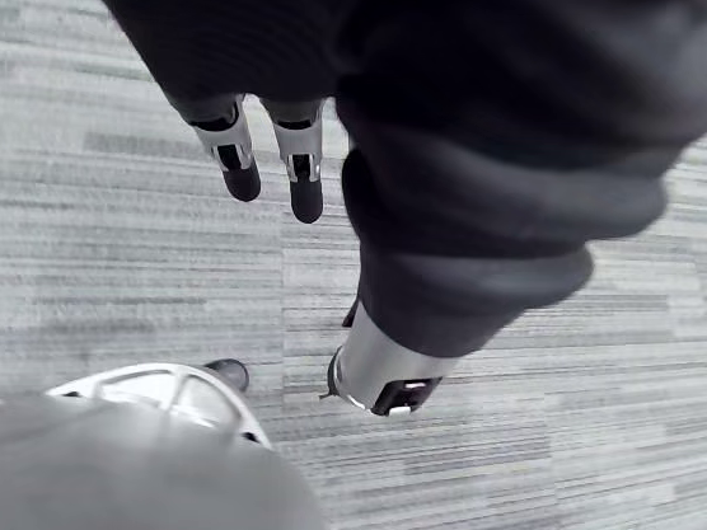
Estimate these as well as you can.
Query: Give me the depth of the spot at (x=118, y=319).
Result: 19.7 in
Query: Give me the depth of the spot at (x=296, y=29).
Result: 3.0 in
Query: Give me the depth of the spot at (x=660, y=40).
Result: 2.0 in
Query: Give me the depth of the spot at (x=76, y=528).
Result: 6.3 in
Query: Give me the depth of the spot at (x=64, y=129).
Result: 21.1 in
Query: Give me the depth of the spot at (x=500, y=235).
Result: 2.9 in
